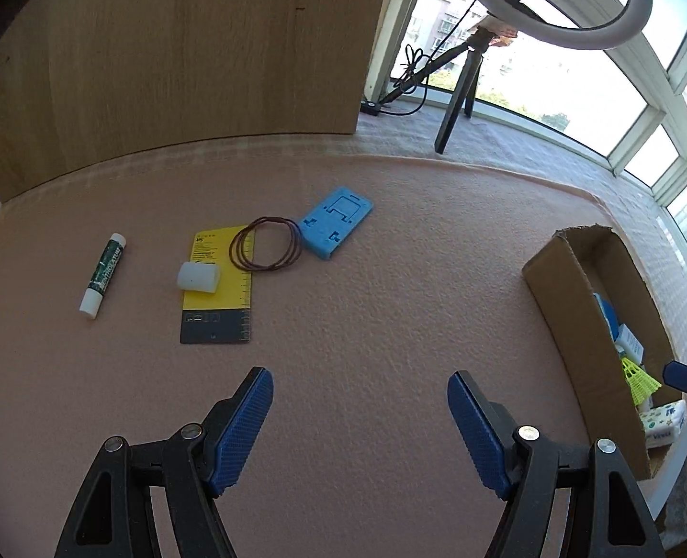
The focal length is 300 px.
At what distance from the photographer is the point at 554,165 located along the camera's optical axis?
1.491 feet

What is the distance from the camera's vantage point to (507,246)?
0.275 meters

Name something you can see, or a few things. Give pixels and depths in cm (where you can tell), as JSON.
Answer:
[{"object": "wooden board", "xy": [176, 72], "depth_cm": 21.2}, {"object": "yellow-and-black card", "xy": [217, 296], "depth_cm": 19.3}, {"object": "white cap", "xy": [198, 277], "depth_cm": 18.5}, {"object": "green-and-white glue stick", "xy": [102, 276]}, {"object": "blue plastic phone stand", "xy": [335, 221], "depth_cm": 23.9}, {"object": "box", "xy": [580, 330], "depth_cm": 19.1}]

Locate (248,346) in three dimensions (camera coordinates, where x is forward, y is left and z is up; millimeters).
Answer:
(180, 62, -43)

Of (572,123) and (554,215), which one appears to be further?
(572,123)

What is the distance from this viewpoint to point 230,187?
0.250 metres

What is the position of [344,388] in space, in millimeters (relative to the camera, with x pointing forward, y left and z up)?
(177, 0, -69)

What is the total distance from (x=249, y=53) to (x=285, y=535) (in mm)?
398

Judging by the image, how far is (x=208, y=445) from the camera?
0.212ft

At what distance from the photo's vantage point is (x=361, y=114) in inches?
14.52

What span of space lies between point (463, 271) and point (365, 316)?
0.104 m

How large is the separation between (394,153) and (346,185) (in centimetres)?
9.7

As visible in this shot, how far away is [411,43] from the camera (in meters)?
0.324

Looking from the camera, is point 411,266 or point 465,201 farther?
point 465,201

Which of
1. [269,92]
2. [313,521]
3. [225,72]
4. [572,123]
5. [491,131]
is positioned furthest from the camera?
[572,123]

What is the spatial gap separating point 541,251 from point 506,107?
1.559 ft

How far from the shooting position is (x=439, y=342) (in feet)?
0.673

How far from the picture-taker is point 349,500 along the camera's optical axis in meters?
0.139
